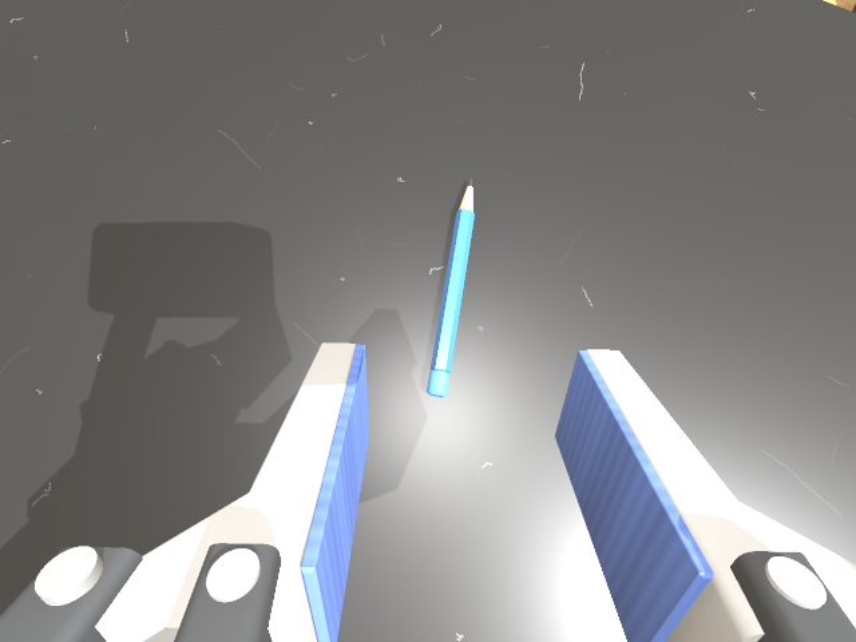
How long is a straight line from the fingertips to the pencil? 0.087 m
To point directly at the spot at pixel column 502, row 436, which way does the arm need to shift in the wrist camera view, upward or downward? Down
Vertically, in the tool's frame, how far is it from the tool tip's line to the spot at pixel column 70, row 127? 0.031 m up
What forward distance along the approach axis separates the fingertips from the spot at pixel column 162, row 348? 0.077 m
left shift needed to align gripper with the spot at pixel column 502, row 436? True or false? False
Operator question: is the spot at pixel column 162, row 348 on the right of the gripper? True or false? False
